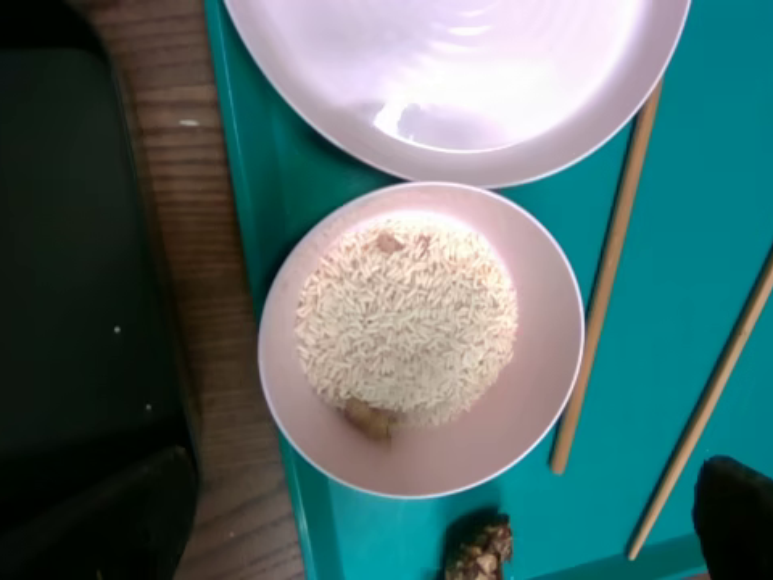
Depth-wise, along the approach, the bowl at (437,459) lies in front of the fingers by 4 inches.
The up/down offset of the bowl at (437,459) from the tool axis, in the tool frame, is 3 inches down.
